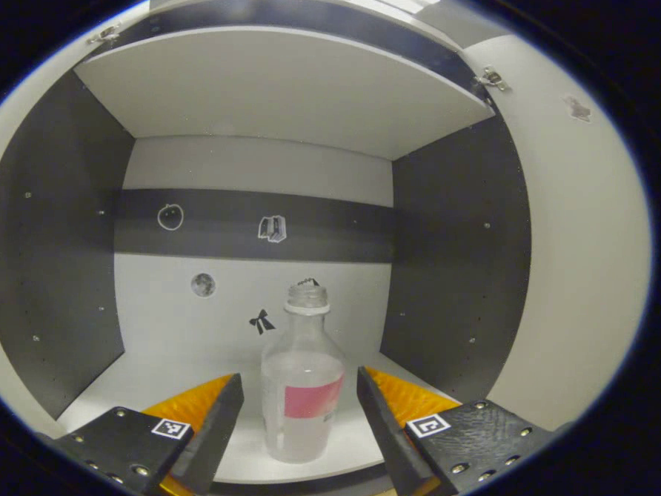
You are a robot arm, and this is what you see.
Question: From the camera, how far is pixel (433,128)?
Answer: About 294 millimetres.

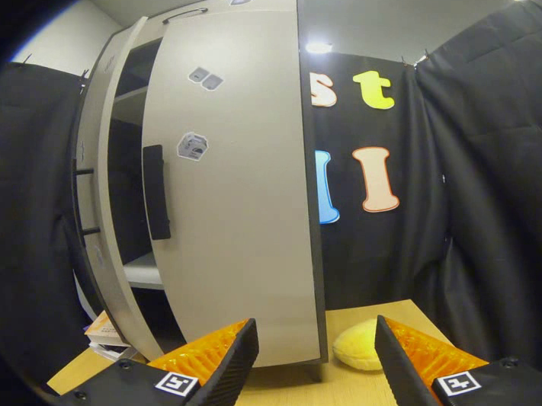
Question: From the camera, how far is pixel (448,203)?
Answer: About 822 millimetres.

